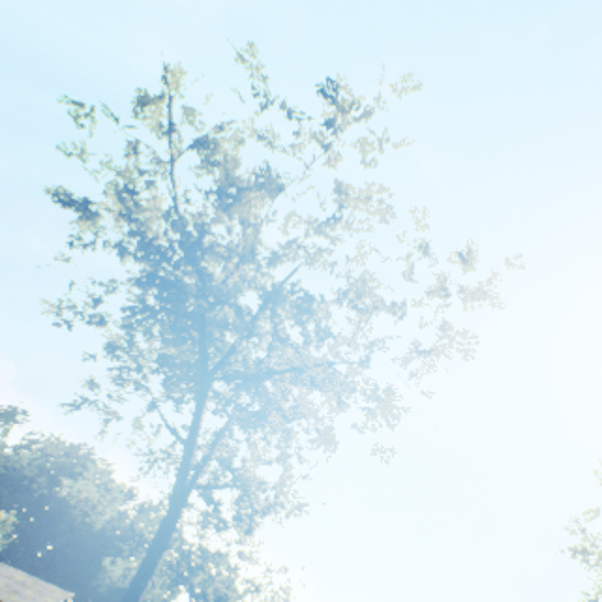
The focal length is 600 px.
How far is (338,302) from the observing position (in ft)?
75.4

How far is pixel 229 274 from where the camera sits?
21.1 metres

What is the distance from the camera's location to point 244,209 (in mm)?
21354

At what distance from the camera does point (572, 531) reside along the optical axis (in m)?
26.1

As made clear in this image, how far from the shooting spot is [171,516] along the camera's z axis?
20677 millimetres

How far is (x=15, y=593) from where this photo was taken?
32148 millimetres

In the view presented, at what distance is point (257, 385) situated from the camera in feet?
67.6
